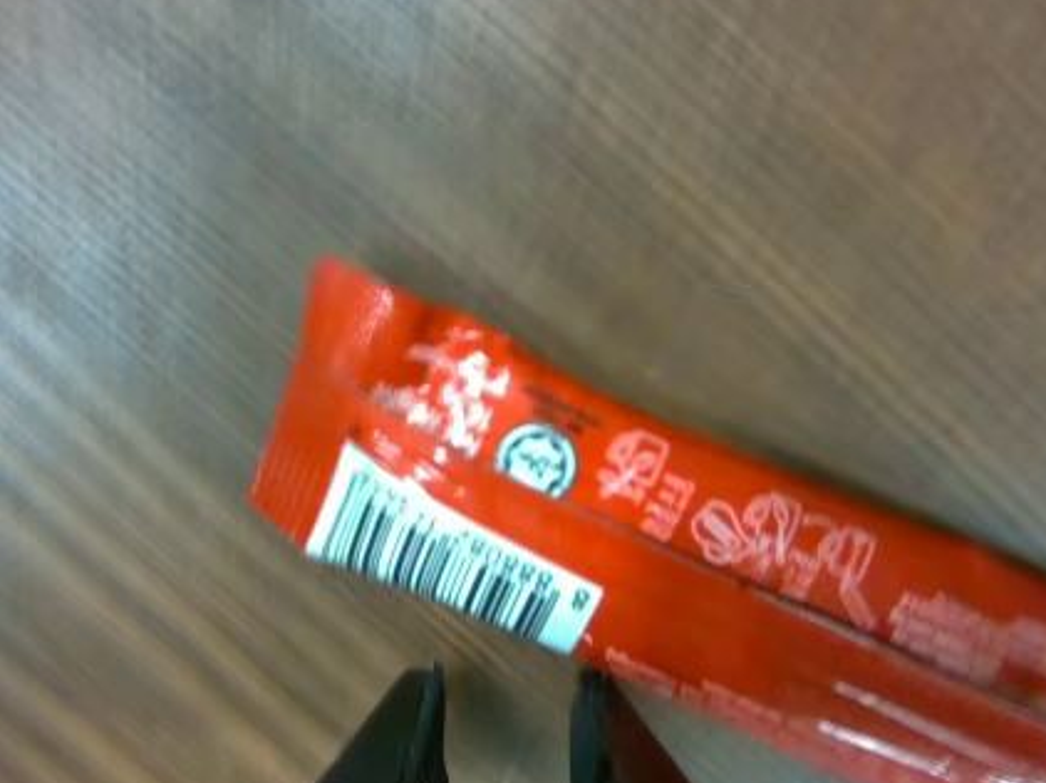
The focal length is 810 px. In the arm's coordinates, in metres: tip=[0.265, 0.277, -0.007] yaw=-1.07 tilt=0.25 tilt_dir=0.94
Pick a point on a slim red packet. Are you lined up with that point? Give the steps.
Slim red packet: at (1034, 714)
Going straight down, the gripper lands at: (508, 683)
Offset right in the picture ≈ 0.059 m
Offset up in the picture ≈ 0.003 m
Picture right, in the arm's axes = (cos(yaw), sin(yaw)) = (cos(-1.07), sin(-1.07)) = (0.480, -0.877)
Picture up, in the arm's axes = (-sin(yaw), cos(yaw)) = (0.877, 0.480)
Move = offset right · picture right + offset up · picture up = 0.059 · (0.480, -0.877) + 0.003 · (0.877, 0.480) = (0.031, -0.050) m
Target = tip + move = (0.265, 0.277) + (0.031, -0.050) = (0.296, 0.227) m
Length of the move = √(0.031² + (-0.050)²) = 0.059 m
Lined up (within 0.02 m)? 0.059 ≥ 0.02, so no
